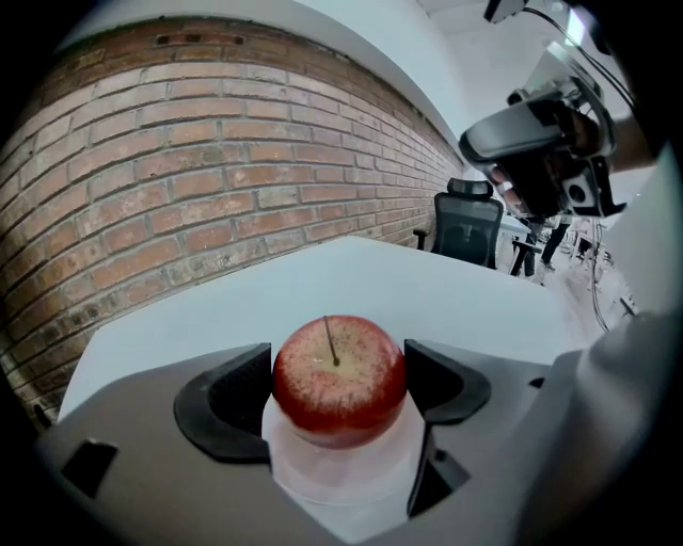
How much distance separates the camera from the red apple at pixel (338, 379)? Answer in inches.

The depth is 2.9 inches.

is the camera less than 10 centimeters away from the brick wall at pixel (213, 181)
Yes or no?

No

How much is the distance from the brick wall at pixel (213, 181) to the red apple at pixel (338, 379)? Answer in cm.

The distance is about 41.0 centimeters.

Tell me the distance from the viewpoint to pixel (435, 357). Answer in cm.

Roughly 6.9 centimeters.

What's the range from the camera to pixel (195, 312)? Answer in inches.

8.5 inches from the camera.

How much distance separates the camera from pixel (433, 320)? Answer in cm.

Its depth is about 19.1 centimeters.

